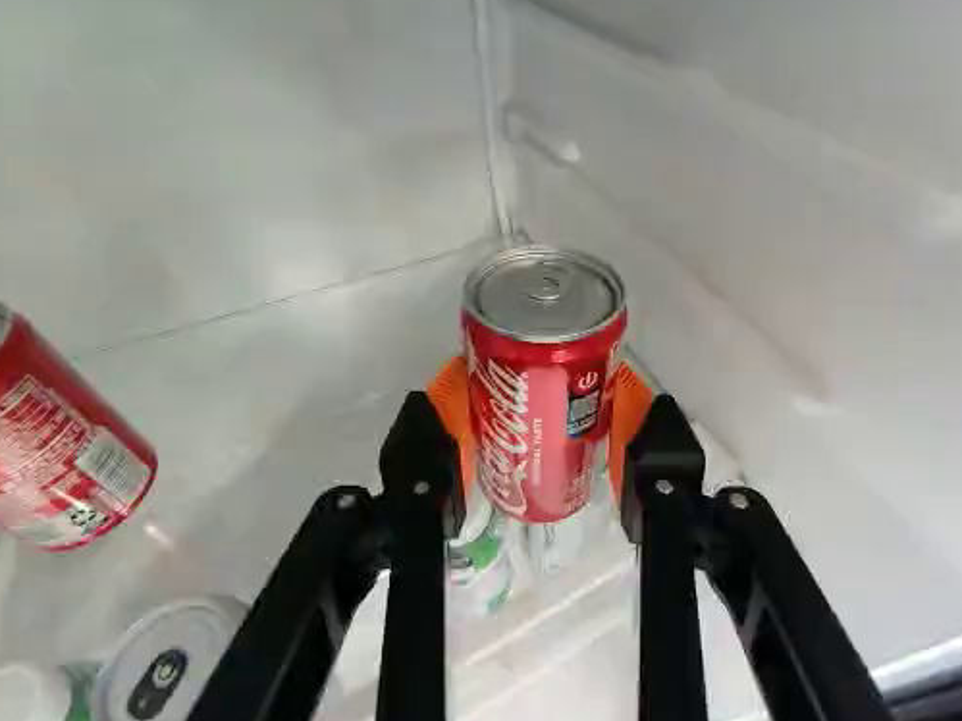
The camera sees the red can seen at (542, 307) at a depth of 0.143 meters.
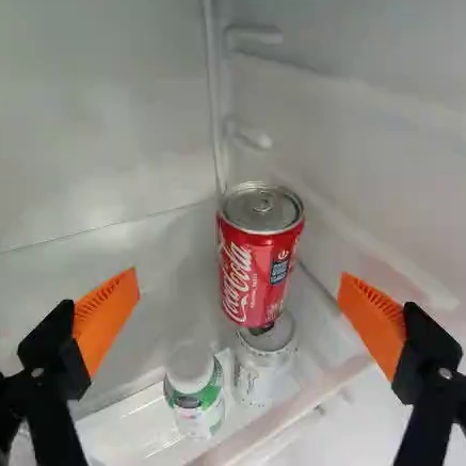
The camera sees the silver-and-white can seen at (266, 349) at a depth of 0.211 meters.
